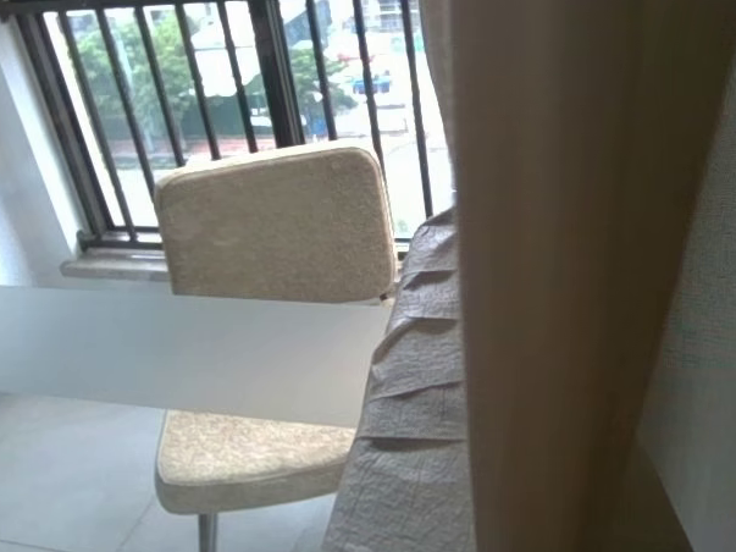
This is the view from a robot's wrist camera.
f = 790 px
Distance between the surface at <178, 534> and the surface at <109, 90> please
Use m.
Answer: ~1.2 meters
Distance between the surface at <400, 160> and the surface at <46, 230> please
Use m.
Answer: ~1.2 meters
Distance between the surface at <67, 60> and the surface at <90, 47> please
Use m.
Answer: ~0.1 meters
